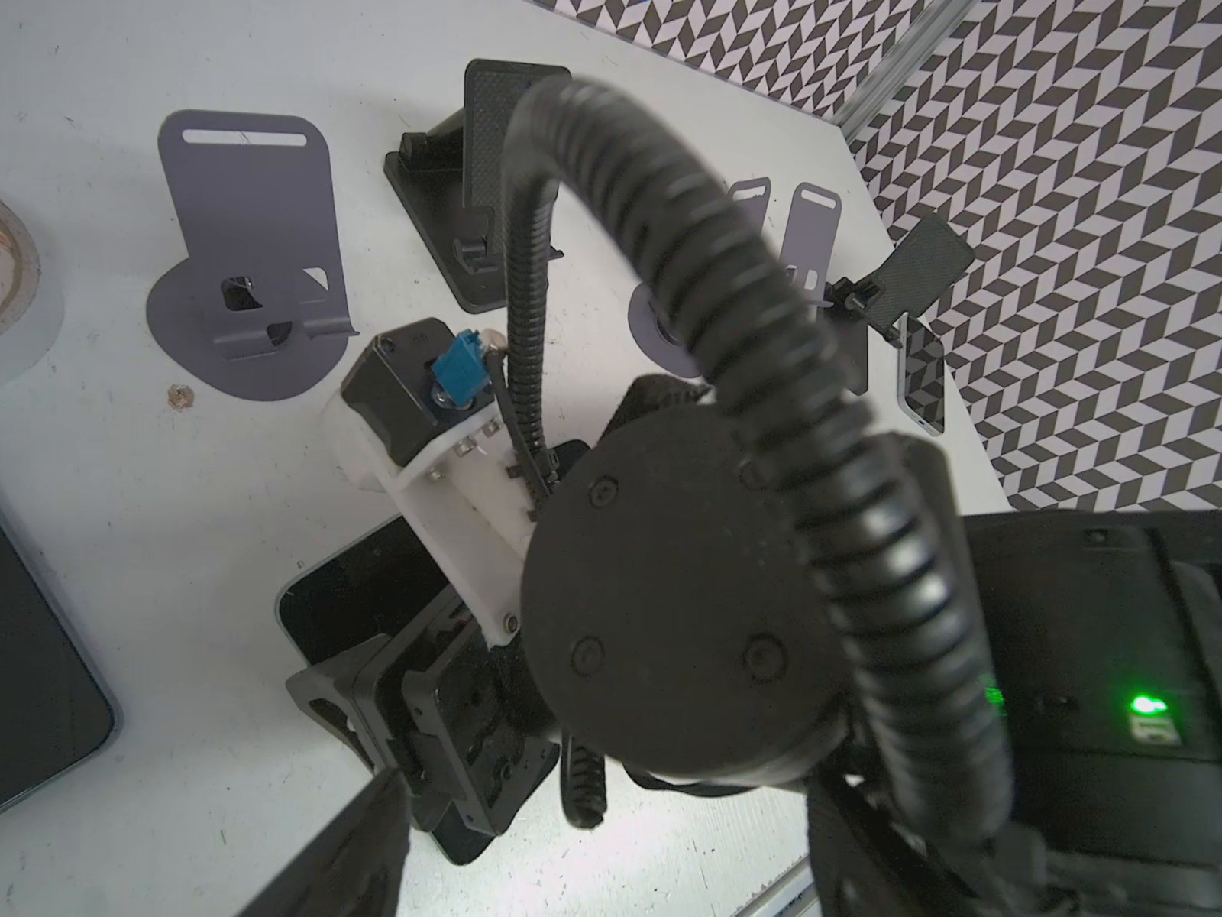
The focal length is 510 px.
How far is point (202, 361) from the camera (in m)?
0.26
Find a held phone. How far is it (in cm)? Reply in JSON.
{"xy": [358, 587], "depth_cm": 25.2}
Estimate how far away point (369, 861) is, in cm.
7.6
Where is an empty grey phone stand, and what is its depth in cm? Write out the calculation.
Location: (255, 262)
Opposite edges: (245, 399), (263, 115)
Size in the image = √((263 - 245)² + (399 - 115)²) = 285 px
True size ≈ 12.2 cm
Depth = focal length × true size / size in the image = 510 × 12.2 / 285 = 21.8 cm
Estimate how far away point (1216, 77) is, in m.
0.50
